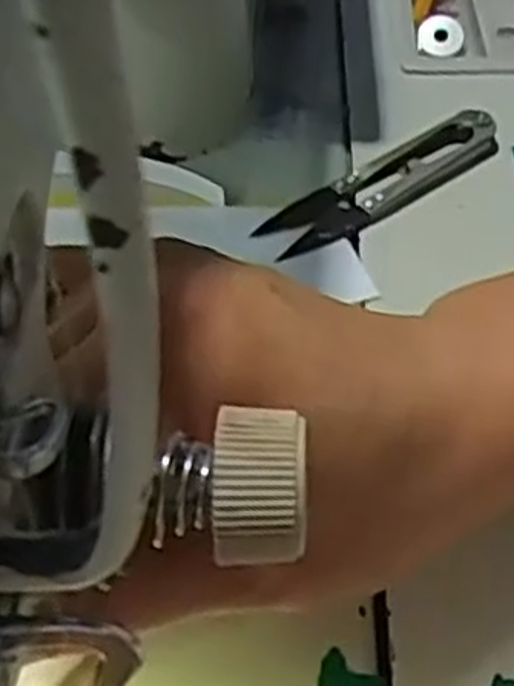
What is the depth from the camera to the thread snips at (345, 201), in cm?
36.4
